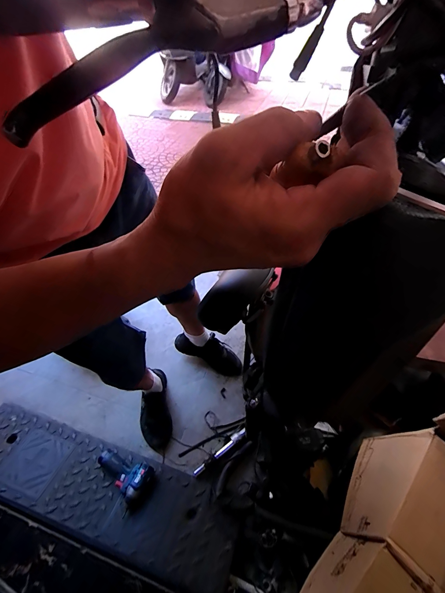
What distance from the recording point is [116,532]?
826 millimetres

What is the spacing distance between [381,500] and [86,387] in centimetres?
102.3

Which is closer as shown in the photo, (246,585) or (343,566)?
(343,566)

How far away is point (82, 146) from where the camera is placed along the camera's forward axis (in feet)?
1.084

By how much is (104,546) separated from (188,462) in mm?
308

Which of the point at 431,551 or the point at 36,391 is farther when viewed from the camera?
the point at 36,391

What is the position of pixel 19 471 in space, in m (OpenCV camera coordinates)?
(-0.667, 0.575, 0.941)

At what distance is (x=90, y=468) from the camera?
0.951 meters

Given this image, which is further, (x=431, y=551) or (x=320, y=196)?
(x=431, y=551)

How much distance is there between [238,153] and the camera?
0.142 meters

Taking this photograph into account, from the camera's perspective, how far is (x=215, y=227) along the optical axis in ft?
0.501

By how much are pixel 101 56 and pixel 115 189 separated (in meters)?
0.358

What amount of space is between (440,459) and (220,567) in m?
0.642

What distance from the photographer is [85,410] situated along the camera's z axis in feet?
3.544

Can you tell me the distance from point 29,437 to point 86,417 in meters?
0.207

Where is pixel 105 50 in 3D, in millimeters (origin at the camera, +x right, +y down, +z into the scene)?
(-62, -131, 153)

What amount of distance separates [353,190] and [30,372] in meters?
1.338

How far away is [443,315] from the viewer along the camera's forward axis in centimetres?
22.3

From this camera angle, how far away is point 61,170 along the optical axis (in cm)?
32.9

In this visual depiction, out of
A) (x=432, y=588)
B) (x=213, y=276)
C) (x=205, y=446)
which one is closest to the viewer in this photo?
(x=432, y=588)

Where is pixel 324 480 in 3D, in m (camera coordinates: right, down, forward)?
(0.325, 0.584, 0.908)

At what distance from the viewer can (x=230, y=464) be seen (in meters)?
0.962

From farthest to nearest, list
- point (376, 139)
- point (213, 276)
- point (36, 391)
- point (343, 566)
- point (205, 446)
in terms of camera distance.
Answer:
1. point (213, 276)
2. point (36, 391)
3. point (205, 446)
4. point (343, 566)
5. point (376, 139)
